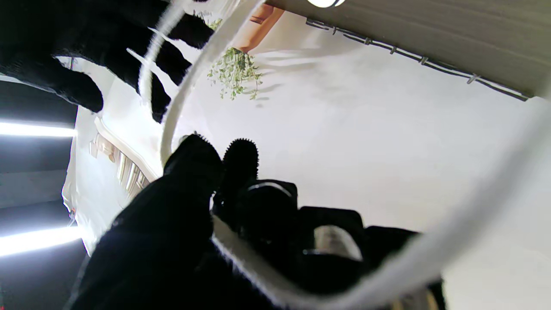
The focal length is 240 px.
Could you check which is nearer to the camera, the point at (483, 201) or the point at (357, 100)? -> the point at (483, 201)
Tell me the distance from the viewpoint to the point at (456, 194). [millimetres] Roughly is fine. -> 344 millimetres
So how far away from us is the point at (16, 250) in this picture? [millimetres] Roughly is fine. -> 1852 millimetres
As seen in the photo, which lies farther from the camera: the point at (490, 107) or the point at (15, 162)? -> the point at (15, 162)
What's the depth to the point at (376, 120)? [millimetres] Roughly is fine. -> 399 millimetres
